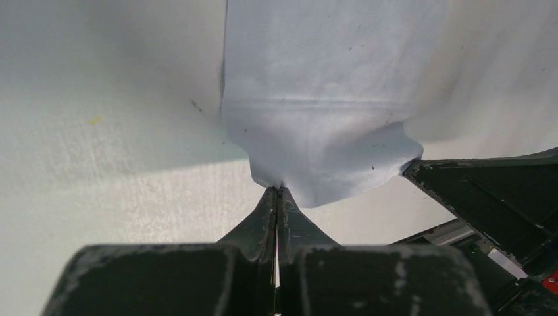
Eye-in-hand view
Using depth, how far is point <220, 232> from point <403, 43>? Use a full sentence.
The estimated distance from point <403, 43> to point <220, 232> is 16.6 centimeters.
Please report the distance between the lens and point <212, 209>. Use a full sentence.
Relative to the camera, point <212, 209> sits at a depth of 17.1 centimeters.
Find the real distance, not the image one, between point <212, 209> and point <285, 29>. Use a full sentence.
Point <212, 209> and point <285, 29> are 10.8 centimeters apart.
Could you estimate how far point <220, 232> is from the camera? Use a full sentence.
From the lens, point <220, 232> is about 18.4 centimeters away.
